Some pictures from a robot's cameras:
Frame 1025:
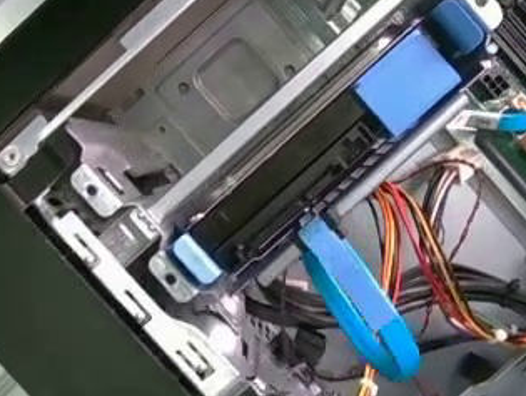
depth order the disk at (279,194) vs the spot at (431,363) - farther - The spot at (431,363)
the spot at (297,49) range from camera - 14 in
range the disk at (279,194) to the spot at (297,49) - 7 in
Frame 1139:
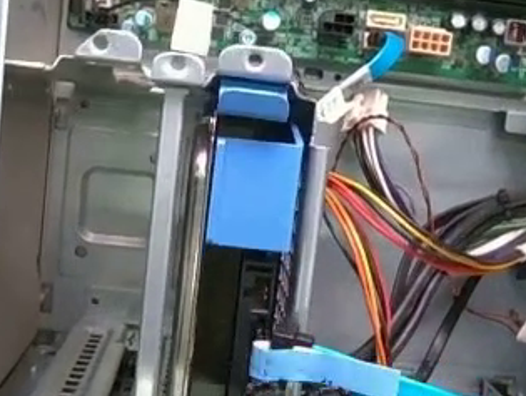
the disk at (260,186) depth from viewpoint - 6 in
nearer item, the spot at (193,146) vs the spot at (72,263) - The spot at (193,146)
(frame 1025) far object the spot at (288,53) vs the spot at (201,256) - The spot at (288,53)
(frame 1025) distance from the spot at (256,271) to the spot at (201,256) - 1 in
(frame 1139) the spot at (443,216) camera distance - 11 in
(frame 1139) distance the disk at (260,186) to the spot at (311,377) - 2 in
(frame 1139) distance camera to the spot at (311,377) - 7 in
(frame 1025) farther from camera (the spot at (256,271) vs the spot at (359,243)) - The spot at (359,243)
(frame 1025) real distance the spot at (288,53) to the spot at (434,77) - 6 in
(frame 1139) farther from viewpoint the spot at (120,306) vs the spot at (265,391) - The spot at (120,306)
